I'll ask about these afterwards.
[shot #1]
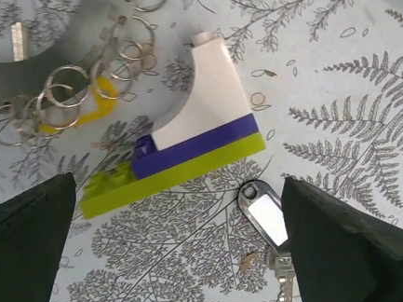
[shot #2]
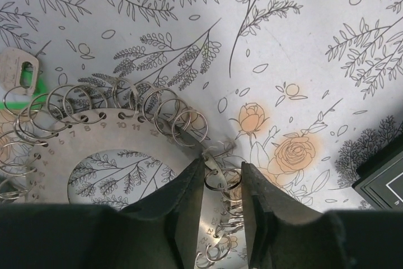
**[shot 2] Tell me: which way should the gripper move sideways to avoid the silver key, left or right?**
Right

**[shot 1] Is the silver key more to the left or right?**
Right

